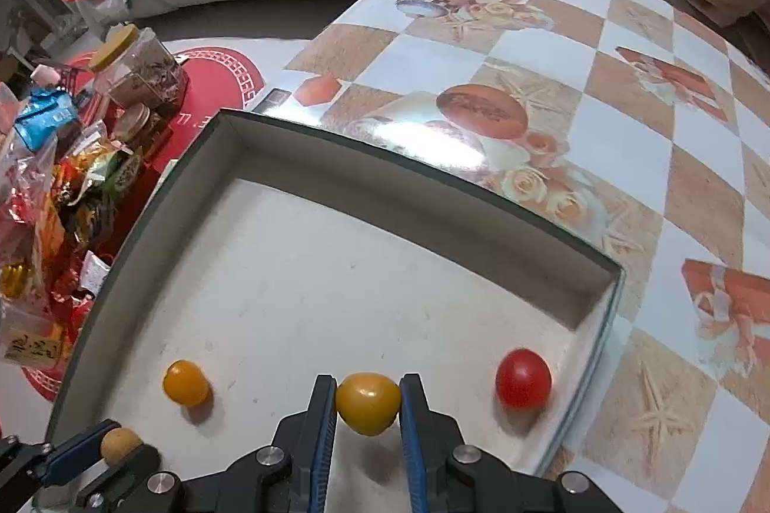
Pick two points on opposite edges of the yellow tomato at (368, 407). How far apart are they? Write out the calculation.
Real size ~ 2.1 cm
Edges: (368, 372), (368, 436)
Size in pixels = 436 - 372 = 64 px
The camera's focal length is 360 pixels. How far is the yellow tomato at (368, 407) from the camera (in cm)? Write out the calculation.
Distance from the camera = focal length * real size / size in pixels = 360 * 2.1 / 64 = 11.8 cm
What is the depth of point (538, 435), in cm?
11.8
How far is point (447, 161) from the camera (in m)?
0.171
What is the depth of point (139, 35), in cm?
40.2
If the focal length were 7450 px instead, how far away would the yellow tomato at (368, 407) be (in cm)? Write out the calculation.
Distance from the camera = focal length * real size / size in pixels = 7450 * 2.1 / 64 = 244.5 cm
